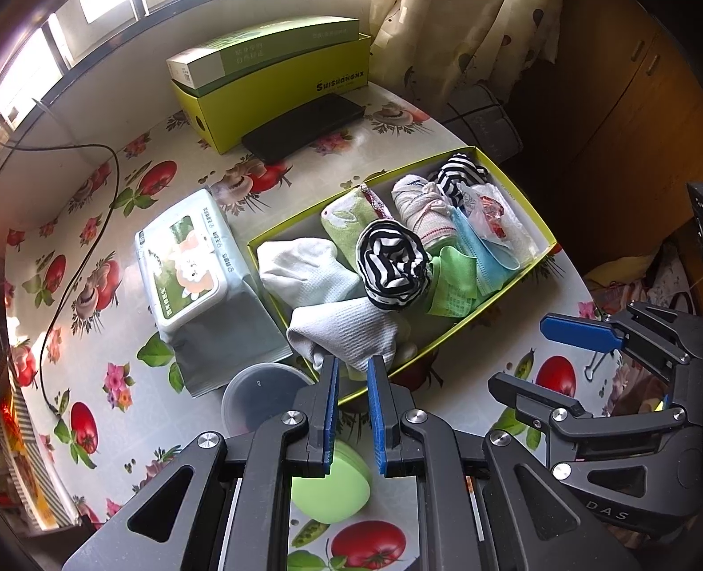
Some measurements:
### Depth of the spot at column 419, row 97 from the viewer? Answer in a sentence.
I'd estimate 42.8 centimeters.

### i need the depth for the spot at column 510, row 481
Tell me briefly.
4.7 centimeters from the camera.

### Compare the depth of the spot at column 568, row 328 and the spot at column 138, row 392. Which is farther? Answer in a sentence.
The farther one is the spot at column 138, row 392.

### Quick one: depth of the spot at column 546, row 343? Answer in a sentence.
I'd estimate 23.3 centimeters.

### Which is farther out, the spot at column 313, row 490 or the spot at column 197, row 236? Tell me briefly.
The spot at column 197, row 236, I'd say.

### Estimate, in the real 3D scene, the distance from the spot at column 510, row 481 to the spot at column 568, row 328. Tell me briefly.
12.7 centimeters

